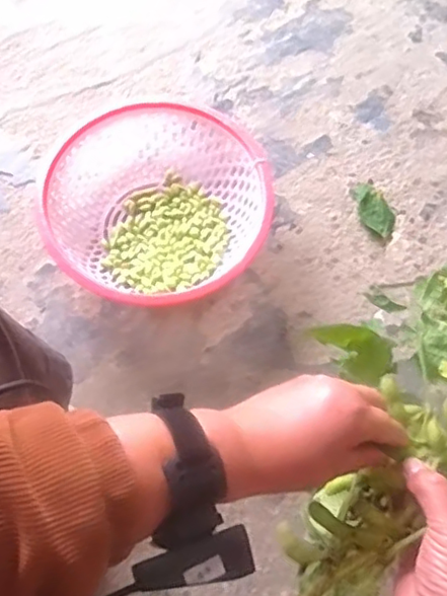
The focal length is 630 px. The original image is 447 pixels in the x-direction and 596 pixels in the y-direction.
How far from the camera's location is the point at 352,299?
2.672ft

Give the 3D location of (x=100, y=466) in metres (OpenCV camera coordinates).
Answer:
(-0.065, 0.089, 0.330)

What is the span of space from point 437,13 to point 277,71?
0.28 m

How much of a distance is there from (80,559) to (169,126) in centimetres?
63.4

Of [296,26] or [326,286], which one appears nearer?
[326,286]

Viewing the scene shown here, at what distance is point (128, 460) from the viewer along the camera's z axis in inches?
13.54

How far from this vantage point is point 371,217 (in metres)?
0.86

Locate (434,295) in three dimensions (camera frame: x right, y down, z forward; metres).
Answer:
(0.208, -0.003, 0.640)

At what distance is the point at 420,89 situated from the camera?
0.95 metres

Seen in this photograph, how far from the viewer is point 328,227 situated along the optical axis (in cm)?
85.4

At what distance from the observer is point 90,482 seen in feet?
1.06

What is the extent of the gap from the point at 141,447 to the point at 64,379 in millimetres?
249

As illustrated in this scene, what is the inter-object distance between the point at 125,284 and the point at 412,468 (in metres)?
0.46

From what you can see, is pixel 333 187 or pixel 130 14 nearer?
pixel 333 187

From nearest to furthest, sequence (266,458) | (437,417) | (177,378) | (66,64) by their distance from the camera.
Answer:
(266,458) < (437,417) < (177,378) < (66,64)

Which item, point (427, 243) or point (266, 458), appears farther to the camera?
point (427, 243)

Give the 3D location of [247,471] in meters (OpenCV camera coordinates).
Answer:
(0.014, 0.104, 0.381)

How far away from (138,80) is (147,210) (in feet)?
0.76

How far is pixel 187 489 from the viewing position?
14.25 inches

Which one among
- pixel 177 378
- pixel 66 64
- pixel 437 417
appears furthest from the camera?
pixel 66 64

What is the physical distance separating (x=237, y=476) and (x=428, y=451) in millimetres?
157

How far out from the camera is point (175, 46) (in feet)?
3.19

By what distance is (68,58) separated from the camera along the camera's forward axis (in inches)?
37.25
